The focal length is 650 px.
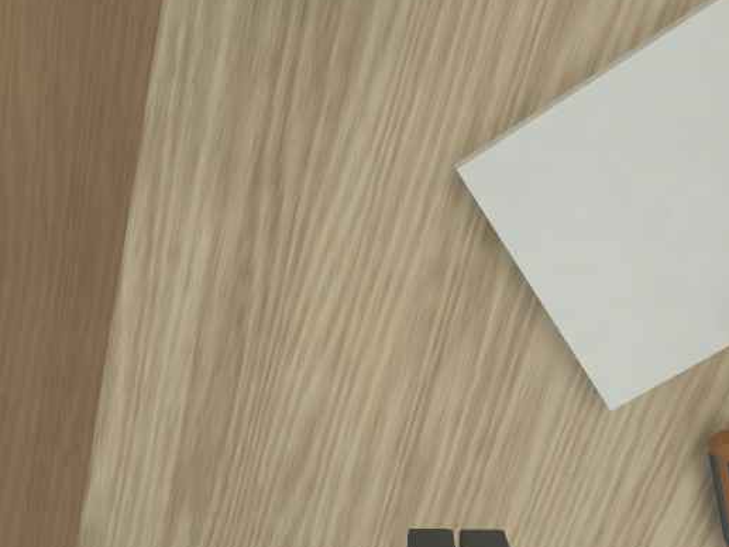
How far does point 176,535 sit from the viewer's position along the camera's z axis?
0.259 m

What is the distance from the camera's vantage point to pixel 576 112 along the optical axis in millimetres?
195

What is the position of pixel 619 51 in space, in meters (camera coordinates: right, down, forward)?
(0.079, -0.069, 0.198)

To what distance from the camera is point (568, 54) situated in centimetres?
19.9

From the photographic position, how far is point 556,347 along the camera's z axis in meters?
0.229

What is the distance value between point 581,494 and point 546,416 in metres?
0.036

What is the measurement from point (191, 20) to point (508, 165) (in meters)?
0.108

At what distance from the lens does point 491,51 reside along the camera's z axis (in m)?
0.200

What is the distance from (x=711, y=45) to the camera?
0.615 feet

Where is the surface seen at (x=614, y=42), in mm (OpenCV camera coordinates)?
(77, -71, 197)

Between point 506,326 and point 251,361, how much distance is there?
0.091 meters

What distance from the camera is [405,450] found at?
24.4 cm

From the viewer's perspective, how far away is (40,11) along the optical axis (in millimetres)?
774

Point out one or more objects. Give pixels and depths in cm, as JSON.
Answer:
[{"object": "tile", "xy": [670, 196], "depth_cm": 20.2}]
